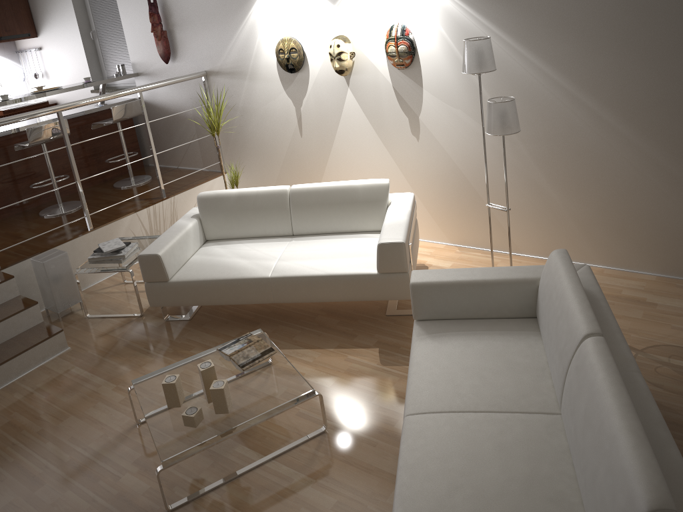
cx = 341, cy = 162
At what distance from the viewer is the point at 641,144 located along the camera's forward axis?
3.62m

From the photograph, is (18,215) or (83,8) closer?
(18,215)

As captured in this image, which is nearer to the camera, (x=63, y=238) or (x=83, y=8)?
(x=63, y=238)

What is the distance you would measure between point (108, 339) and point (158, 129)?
2.96 m

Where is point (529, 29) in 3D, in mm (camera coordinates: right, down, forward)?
(1228, -867, 3808)

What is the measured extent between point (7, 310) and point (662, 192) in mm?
4337

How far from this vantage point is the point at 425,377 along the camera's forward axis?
2.53 meters

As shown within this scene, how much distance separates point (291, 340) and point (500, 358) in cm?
151

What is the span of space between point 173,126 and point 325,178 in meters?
2.05

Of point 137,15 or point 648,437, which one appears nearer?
point 648,437

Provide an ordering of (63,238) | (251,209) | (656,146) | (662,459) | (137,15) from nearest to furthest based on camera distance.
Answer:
(662,459) < (656,146) < (251,209) < (63,238) < (137,15)

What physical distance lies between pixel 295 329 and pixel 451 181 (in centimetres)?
164

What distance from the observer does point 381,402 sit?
299 centimetres

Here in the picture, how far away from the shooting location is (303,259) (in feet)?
12.6

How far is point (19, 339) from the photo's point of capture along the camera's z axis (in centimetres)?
383

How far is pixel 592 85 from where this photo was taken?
369cm

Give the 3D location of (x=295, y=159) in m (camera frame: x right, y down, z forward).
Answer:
(-0.42, -0.03, 5.38)

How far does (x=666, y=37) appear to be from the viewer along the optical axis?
11.1ft

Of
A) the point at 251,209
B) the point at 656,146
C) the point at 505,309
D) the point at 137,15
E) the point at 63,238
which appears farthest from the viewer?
the point at 137,15

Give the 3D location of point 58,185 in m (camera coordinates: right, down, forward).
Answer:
(-2.85, 0.23, 5.89)

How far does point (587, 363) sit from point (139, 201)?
4403 millimetres

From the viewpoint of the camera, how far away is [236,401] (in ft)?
9.08

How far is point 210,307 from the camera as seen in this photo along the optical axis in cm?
422
